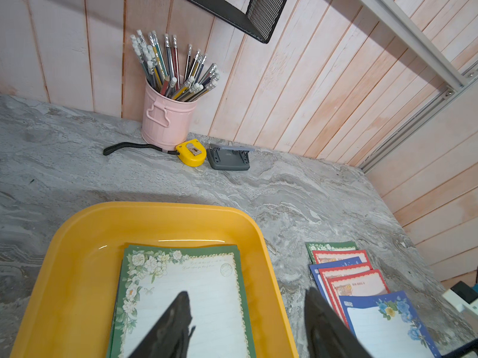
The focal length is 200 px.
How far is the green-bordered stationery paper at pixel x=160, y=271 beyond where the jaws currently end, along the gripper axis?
5.2 inches
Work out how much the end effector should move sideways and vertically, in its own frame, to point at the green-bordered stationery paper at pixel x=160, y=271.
left by 4.7 inches, down by 5.4 inches
